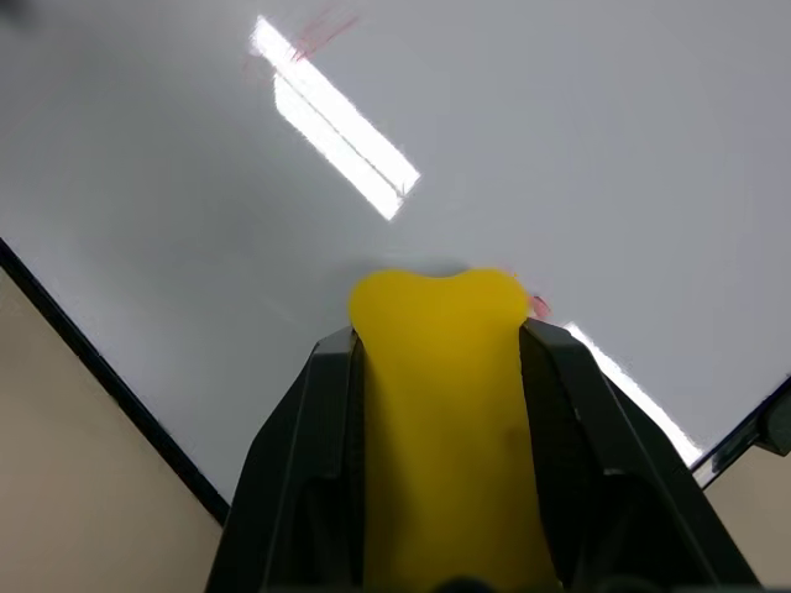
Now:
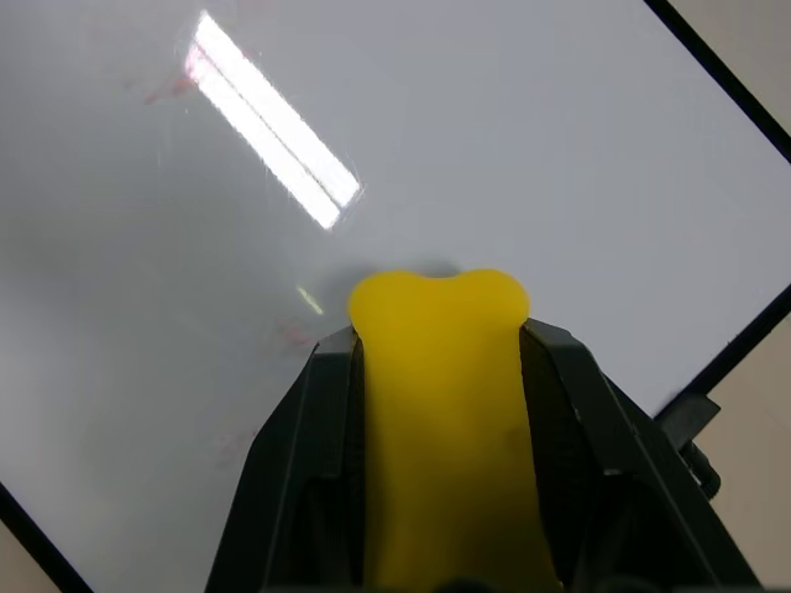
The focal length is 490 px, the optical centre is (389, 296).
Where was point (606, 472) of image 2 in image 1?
on the gripper
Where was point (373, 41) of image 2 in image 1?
out of view
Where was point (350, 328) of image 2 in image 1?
on the gripper
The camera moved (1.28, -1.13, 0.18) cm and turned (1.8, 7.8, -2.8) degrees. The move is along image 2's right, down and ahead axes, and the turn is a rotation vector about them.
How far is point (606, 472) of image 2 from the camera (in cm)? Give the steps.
Match in image 1: it moves with the camera, so can't triangulate
Depth ≈ 6.0 cm
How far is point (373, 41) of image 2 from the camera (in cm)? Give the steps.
Match in image 1: out of view, so can't triangulate
Depth ≈ 11.7 cm
